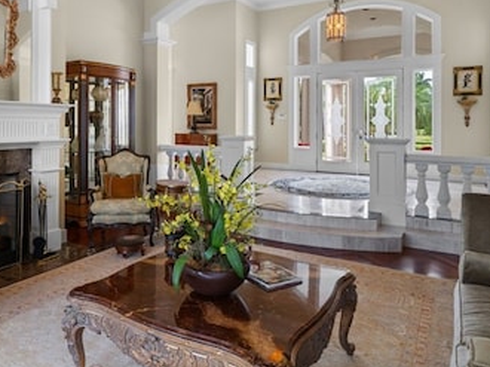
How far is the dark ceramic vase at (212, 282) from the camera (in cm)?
201.8
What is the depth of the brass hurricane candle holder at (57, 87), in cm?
449.2
